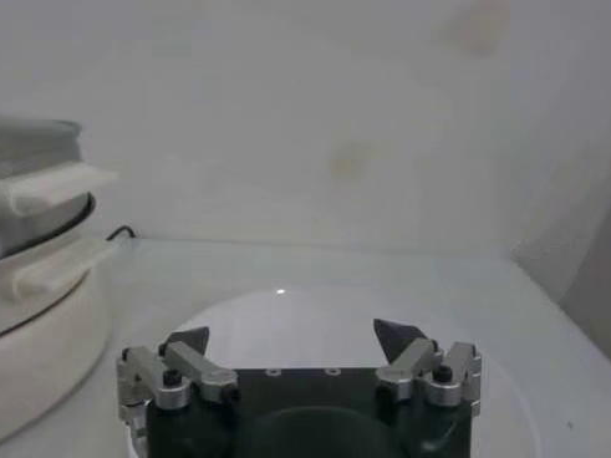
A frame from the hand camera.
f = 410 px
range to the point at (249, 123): 60 cm
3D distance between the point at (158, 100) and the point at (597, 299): 76 cm
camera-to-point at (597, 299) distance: 69 cm
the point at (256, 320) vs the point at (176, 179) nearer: the point at (256, 320)
